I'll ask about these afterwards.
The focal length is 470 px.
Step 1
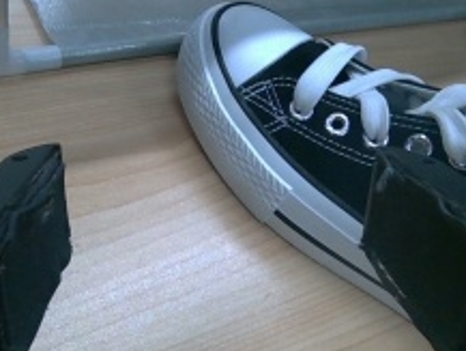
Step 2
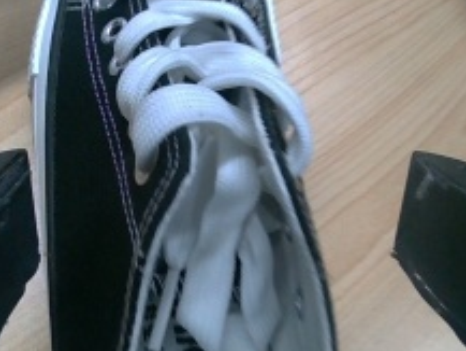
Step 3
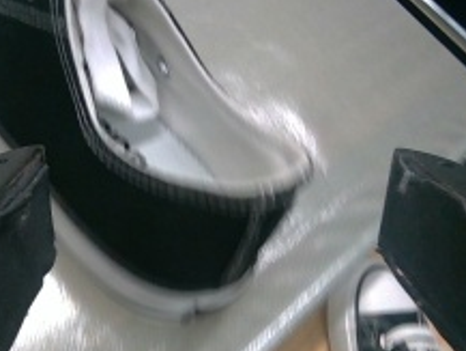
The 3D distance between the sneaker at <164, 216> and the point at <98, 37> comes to 3 in.
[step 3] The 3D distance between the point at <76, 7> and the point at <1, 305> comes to 4 in.
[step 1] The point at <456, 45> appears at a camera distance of 15 in.
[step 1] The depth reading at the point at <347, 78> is 8 in.
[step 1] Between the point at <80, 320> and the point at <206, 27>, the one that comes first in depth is the point at <80, 320>.
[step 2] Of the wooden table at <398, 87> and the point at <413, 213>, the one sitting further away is the wooden table at <398, 87>.
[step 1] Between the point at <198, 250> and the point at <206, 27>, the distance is 4 in.
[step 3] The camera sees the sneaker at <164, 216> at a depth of 6 in.
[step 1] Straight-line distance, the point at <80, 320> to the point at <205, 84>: 4 in.
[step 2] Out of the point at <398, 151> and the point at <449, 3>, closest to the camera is the point at <398, 151>.
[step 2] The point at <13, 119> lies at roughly 7 in from the camera.
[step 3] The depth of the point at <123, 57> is 7 in.
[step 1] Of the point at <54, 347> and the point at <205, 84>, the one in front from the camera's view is the point at <54, 347>.
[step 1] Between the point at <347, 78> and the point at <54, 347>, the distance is 6 in.
